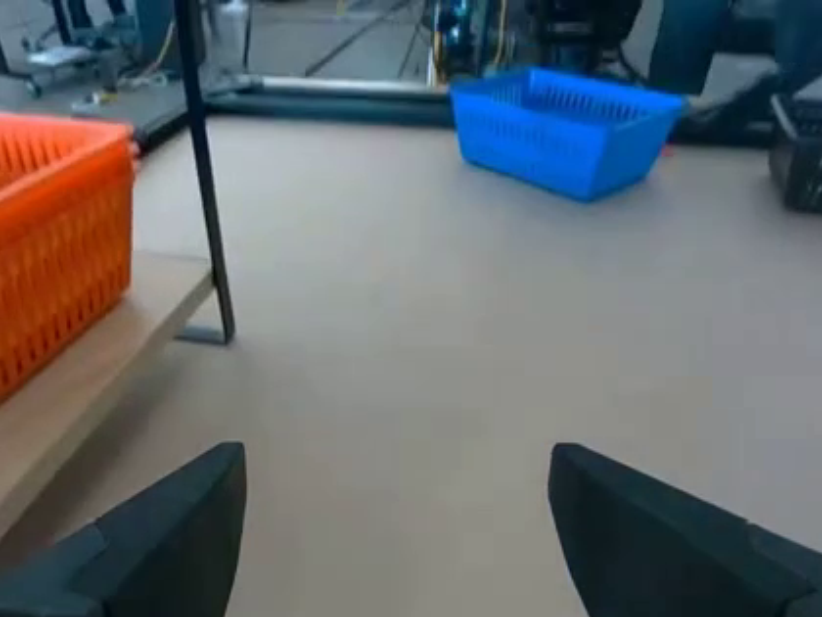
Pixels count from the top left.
### how much to move the arm left or right and up or down so it lines up with the blue basket located at x=564, y=130
Report lengths in mm. A rough figure will do.
Right: 151mm, up: 55mm.

### camera to the blue basket located at x=564, y=130 distance pls
Report lengths in mm. A rough figure will do.
461mm.

